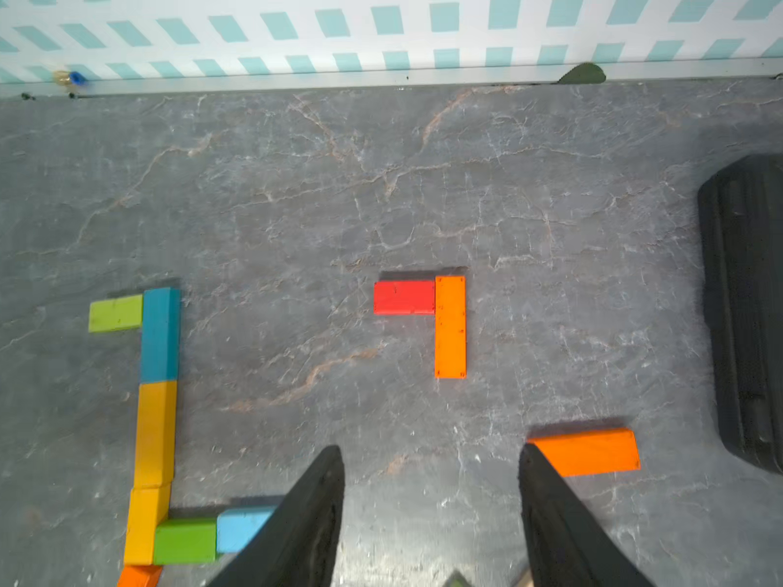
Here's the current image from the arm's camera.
fingertip-to-light blue block located at (161, 300) distance ... 0.377 meters
fingertip plane to the red block located at (399, 296) ... 0.220 meters
lateral correction for the orange block located at (588, 453) ... right by 0.134 meters
sideways alignment to the red block located at (399, 296) ... left by 0.035 meters
remaining end effector advance to the orange block located at (588, 453) ... 0.132 meters
